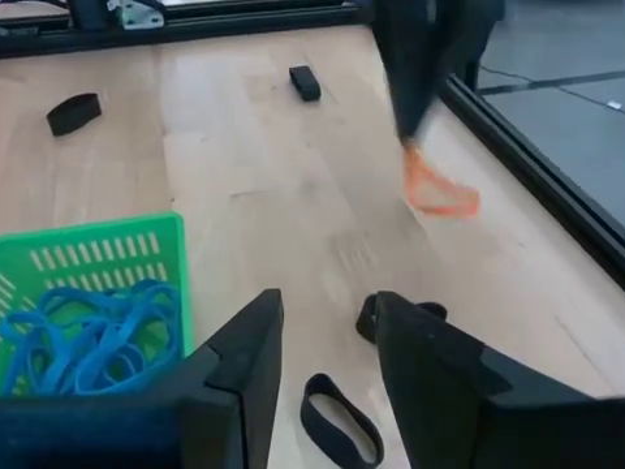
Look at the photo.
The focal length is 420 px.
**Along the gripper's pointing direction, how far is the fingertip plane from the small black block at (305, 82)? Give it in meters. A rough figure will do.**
0.39 m.

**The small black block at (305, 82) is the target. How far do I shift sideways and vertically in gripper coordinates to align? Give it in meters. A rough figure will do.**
0.01 m to the right / 0.05 m up.

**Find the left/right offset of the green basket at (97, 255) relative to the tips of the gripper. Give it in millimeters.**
131 mm to the left.

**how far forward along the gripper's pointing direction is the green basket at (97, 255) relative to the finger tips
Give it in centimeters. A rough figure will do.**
14 cm.

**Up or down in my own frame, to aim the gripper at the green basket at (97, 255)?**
Down.

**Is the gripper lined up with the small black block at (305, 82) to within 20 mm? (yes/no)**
No.

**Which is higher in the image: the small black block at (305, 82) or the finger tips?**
The small black block at (305, 82).

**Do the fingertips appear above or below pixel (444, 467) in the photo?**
Above.

